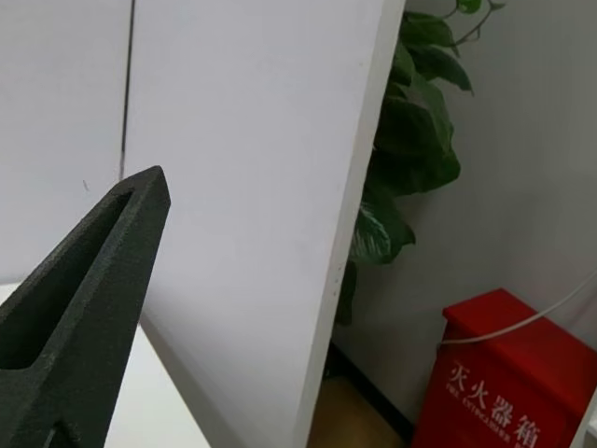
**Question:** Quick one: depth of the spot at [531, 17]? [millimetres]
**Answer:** 1167

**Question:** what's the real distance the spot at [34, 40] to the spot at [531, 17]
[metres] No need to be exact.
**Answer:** 0.91

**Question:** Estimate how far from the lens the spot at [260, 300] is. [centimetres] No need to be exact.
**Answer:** 70

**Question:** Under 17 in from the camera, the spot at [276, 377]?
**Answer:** No

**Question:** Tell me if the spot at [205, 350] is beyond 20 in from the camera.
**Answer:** Yes

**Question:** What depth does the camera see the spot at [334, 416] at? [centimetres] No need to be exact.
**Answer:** 170

